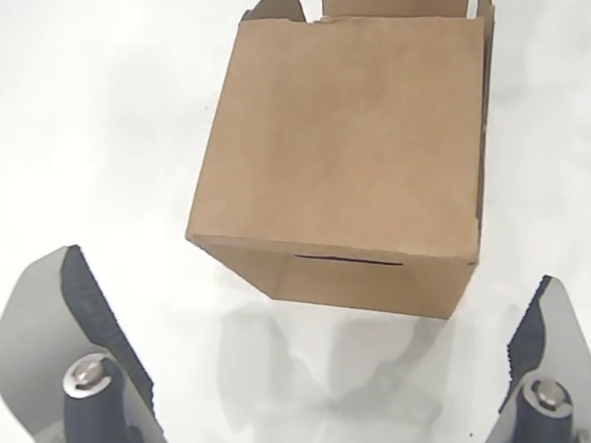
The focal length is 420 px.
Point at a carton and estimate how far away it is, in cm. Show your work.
Pixel: (341, 177)
Edges: (216, 113), (483, 144)
Size in pixels = √((483 − 216)² + (144 − 113)²) = 269 px
True size ≈ 7.9 cm
Distance = focal length × true size / size in pixels = 420 × 7.9 / 269 = 12.3 cm
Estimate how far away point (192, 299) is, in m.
0.199
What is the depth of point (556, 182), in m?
0.186
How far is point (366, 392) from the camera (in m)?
0.172
